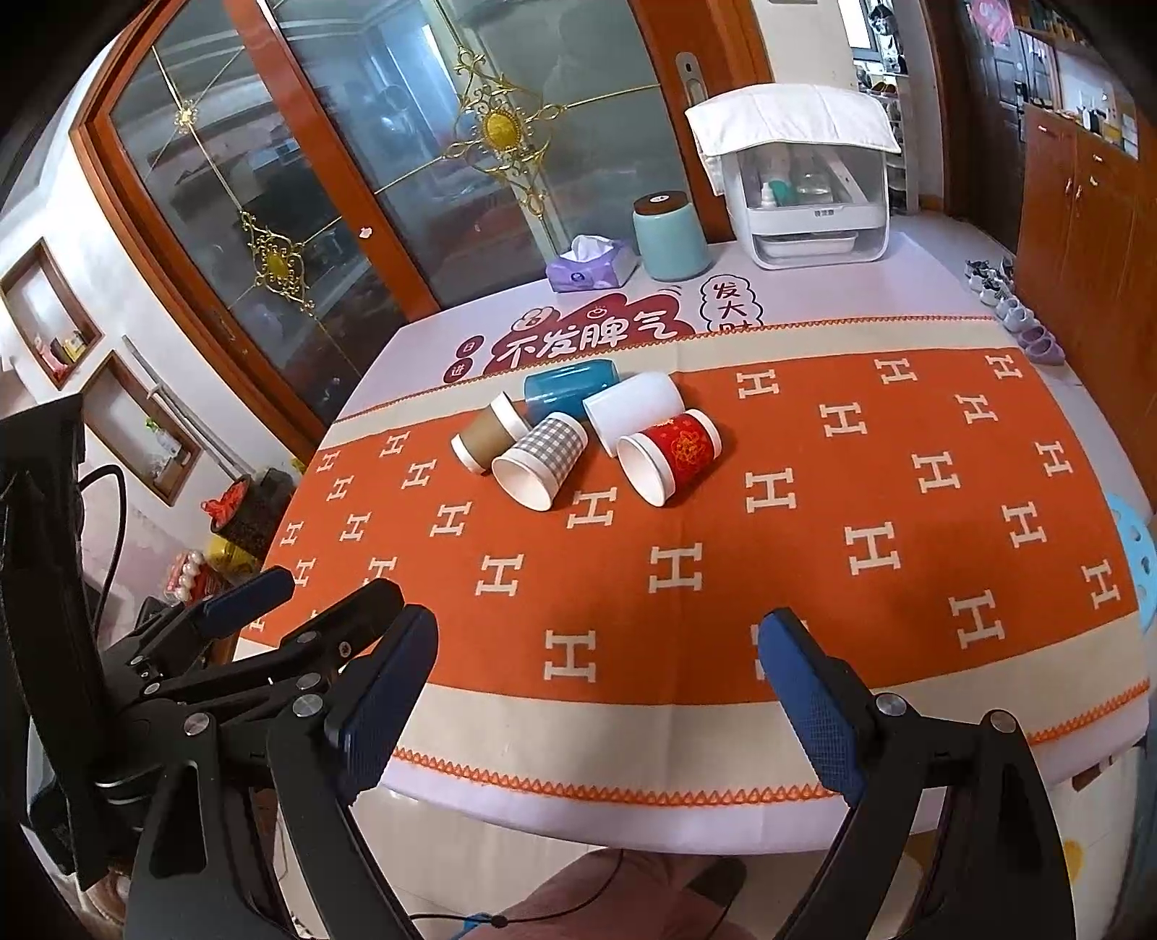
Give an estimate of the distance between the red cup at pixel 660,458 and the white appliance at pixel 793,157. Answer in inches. About 21.1 inches.
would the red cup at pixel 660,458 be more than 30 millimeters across Yep.
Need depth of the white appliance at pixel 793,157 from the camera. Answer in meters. About 0.470 meters.
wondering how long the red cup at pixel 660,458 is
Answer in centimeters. About 9.8 centimeters.
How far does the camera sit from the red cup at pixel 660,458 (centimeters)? About 38.1 centimeters.
